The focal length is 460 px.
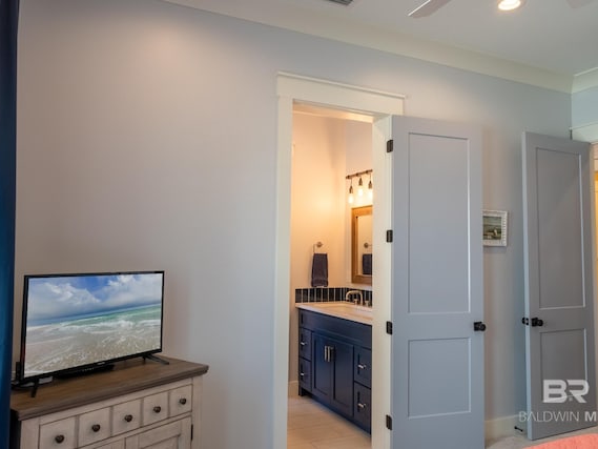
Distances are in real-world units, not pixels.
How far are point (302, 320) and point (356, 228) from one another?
3.49 ft

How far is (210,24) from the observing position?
2.65 m

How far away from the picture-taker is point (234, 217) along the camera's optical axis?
266 centimetres

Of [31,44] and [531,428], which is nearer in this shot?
[31,44]

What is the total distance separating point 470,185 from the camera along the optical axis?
3.20 m

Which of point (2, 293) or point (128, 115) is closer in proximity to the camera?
point (2, 293)

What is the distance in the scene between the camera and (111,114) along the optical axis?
2404mm

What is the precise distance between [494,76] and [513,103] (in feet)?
0.94

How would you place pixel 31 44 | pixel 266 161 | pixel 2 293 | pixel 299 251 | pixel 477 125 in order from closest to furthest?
1. pixel 2 293
2. pixel 31 44
3. pixel 266 161
4. pixel 477 125
5. pixel 299 251

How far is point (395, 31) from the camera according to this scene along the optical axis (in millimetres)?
3090

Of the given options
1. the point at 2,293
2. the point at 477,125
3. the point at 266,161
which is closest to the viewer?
the point at 2,293

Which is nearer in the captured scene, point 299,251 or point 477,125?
point 477,125

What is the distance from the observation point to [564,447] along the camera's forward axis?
1746mm

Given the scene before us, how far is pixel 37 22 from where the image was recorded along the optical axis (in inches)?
89.4

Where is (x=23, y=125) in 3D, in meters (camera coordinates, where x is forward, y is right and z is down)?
(2.21, -1.31, -0.47)

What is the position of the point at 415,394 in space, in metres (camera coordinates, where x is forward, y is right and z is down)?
(2.97, 0.77, 1.12)

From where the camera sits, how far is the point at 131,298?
2.12m

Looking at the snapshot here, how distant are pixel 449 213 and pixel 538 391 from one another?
1528mm

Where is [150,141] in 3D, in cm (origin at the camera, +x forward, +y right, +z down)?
(248, -80, -45)

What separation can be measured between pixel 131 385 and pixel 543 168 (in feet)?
10.7

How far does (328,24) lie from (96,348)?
2.31 metres

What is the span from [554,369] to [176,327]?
2847 mm

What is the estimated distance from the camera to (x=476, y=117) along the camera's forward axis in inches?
137
